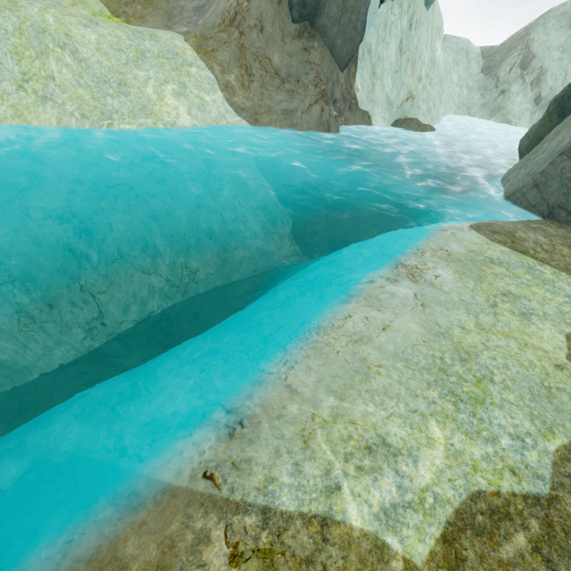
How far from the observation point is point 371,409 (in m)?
4.41

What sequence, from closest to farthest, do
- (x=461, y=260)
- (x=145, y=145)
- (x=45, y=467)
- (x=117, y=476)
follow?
(x=117, y=476), (x=45, y=467), (x=461, y=260), (x=145, y=145)

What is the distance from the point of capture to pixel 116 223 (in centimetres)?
1212

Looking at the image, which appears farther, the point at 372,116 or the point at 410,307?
the point at 372,116

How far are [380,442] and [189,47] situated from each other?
70.4 feet

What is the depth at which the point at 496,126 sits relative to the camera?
3475 cm

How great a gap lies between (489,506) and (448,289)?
4.70 meters

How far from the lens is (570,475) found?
4.14m

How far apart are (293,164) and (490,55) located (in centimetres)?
3963

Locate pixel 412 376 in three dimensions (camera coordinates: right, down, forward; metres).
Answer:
(2.23, 1.60, 5.00)

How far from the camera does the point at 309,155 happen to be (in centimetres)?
1847

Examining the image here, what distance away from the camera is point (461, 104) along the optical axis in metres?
35.0

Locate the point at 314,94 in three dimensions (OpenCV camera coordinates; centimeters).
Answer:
(182, -1202, 1794)

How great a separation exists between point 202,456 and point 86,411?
296 centimetres

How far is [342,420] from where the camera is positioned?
4215mm

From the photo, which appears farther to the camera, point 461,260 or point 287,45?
point 287,45

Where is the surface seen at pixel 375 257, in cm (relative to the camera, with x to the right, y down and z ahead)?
(274, -86, 873)

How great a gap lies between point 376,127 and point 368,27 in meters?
6.29

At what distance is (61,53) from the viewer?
1247 cm

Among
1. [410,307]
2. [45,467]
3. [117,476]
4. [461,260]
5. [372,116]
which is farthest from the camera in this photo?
[372,116]

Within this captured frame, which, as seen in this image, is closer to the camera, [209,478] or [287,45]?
[209,478]

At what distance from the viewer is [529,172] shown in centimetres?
1328

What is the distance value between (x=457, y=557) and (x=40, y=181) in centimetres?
1600
